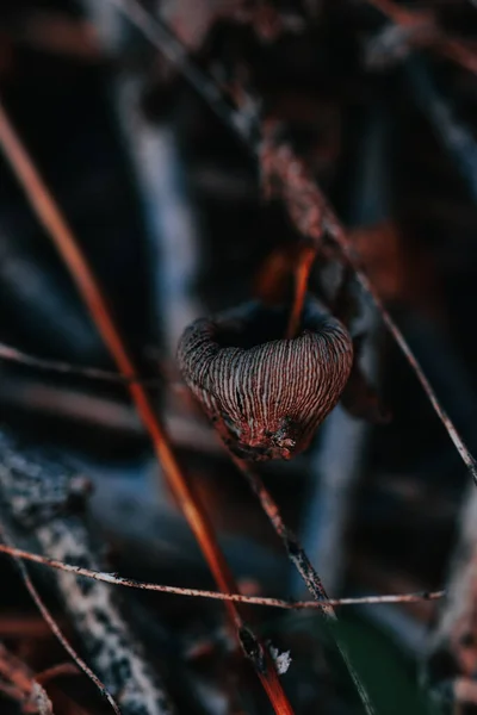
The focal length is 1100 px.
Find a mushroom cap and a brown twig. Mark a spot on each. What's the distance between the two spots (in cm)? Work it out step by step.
Mushroom cap: pixel (266, 375), depth ~ 14.9 cm
Brown twig: pixel (304, 572), depth ~ 16.2 cm
Offset across the image ~ 3.0 cm
Depth offset = 16.2 - 14.9 = 1.3 cm
Total distance = sqrt(offset across the image**2 + depth offset**2) = sqrt(3.0**2 + 1.3**2) = 3.3 cm
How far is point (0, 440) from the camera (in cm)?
18.8
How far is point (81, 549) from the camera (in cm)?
17.8
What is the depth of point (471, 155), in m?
0.230
